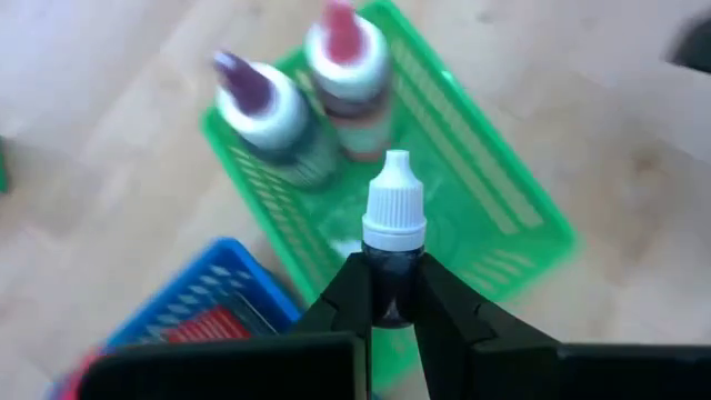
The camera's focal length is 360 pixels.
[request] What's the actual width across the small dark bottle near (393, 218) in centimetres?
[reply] About 1.5 cm
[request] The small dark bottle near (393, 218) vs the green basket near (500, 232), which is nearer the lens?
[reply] The small dark bottle
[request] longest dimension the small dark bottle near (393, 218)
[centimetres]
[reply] About 4.6 cm
